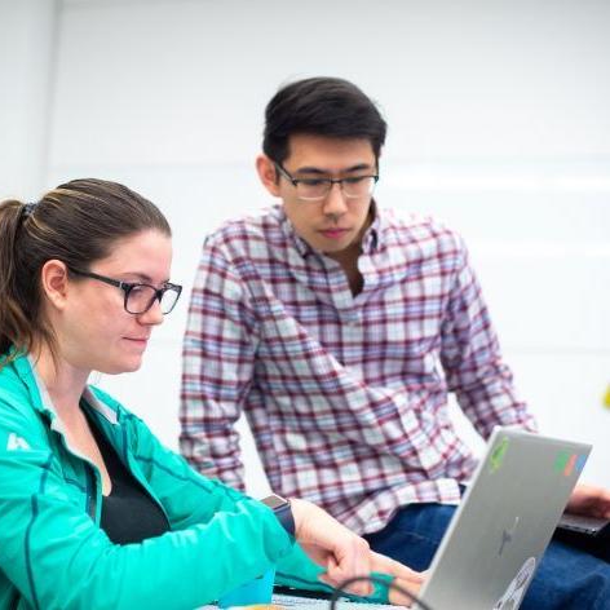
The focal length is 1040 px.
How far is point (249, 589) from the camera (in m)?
1.360
